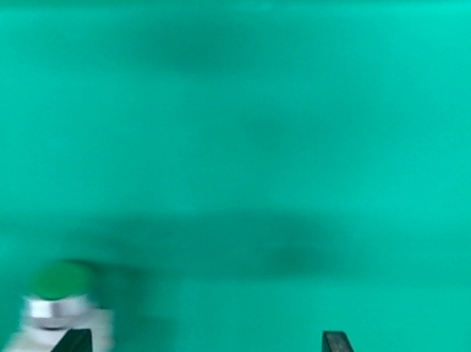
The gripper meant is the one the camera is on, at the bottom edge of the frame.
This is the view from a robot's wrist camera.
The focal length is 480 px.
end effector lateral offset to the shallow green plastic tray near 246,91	1.4 cm to the right
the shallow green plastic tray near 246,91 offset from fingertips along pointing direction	3.1 cm
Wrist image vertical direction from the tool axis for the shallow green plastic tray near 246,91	up
